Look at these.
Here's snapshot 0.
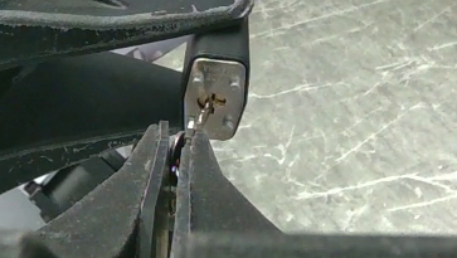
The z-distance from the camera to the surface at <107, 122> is 175 millimeters.
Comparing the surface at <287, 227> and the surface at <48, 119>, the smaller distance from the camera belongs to the surface at <48, 119>.
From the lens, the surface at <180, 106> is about 168 millimeters away.
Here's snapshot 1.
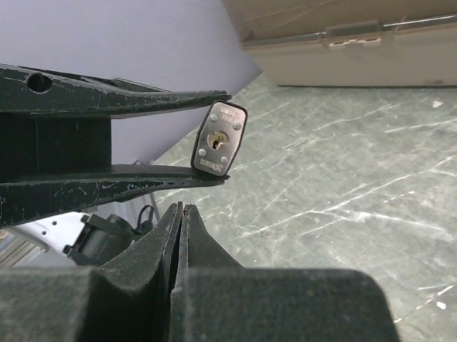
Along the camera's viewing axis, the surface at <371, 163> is 462 millimeters out.
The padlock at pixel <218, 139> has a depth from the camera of 147 millimeters.
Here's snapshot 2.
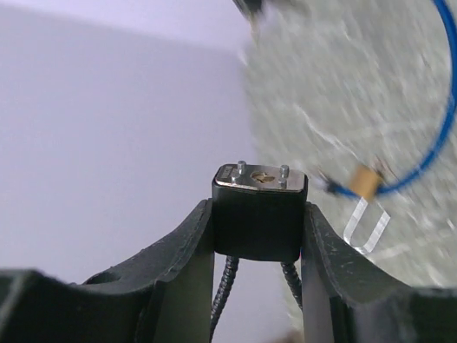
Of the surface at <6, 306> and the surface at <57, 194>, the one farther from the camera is the surface at <57, 194>.
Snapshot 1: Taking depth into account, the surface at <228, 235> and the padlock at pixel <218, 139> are 384 millimeters apart.
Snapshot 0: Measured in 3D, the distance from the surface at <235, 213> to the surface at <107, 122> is 98 millimeters.
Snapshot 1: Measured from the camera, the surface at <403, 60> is 450 millimeters away.
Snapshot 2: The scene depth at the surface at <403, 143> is 535 millimeters.
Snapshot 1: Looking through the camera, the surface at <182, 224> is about 114 millimeters away.
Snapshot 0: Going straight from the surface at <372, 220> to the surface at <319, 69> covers 192 millimeters.
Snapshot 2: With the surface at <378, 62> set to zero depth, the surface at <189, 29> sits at 373 millimeters.
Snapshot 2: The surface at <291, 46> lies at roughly 821 millimeters from the camera.
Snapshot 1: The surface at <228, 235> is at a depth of 514 millimeters.
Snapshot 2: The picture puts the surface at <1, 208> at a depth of 694 millimeters.
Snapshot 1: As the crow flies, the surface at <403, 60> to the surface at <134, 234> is 439 millimeters.
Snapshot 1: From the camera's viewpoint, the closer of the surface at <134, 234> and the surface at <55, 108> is the surface at <55, 108>.
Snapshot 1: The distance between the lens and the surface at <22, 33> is 532 millimeters.
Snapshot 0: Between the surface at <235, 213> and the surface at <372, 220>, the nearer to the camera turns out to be the surface at <235, 213>.
